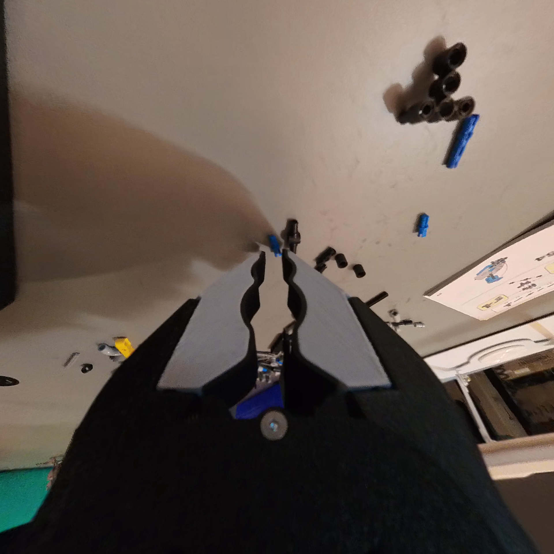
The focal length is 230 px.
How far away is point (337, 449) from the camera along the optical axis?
0.156 feet

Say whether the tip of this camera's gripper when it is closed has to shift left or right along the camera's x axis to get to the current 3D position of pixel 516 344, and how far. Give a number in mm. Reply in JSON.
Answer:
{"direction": "right", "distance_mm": 348}

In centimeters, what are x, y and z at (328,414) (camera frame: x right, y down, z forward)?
(1.3, 3.3, 5.7)

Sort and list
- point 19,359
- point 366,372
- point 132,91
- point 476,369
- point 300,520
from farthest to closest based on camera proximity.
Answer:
point 476,369
point 19,359
point 132,91
point 366,372
point 300,520

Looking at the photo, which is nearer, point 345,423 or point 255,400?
point 345,423

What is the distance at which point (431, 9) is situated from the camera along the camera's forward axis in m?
0.082

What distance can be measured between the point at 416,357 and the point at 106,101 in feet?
0.476

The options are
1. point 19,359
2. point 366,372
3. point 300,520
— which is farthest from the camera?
point 19,359

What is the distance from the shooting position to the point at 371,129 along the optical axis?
0.358 ft

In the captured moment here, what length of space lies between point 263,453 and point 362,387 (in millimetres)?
31

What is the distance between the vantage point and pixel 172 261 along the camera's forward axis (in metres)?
0.156

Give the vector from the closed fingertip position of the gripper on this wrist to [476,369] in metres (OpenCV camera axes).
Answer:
(0.375, 0.188, 0.283)

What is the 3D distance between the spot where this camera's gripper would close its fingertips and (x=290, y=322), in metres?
0.105

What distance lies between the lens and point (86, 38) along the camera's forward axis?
78 millimetres

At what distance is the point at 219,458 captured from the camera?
46mm

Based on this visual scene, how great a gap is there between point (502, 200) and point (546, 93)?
0.059m

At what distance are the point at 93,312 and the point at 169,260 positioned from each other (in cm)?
9.0

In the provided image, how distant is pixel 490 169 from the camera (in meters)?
0.132

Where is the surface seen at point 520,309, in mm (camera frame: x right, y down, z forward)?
(286, 38, 273)

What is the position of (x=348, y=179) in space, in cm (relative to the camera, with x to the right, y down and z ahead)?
(3.9, -5.3, 12.6)

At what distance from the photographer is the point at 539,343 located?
0.350 metres

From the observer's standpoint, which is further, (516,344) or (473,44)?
(516,344)

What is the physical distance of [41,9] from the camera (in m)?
0.073

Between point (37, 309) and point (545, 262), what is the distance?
412mm

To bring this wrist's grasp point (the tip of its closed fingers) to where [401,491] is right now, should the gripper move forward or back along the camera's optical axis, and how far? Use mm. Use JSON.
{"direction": "back", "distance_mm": 110}

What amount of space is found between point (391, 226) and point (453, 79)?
3.07 inches

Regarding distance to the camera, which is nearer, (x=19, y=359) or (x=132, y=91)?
(x=132, y=91)
